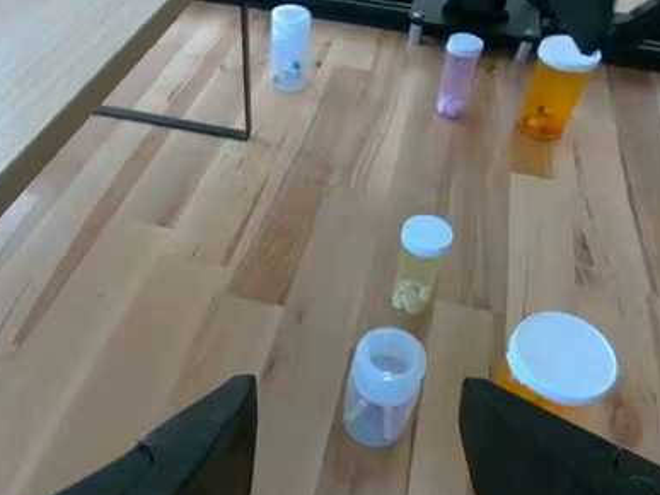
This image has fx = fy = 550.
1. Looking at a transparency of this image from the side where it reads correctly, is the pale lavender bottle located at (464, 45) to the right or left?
Right
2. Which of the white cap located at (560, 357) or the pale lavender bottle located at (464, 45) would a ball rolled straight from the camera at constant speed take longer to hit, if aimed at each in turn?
The pale lavender bottle
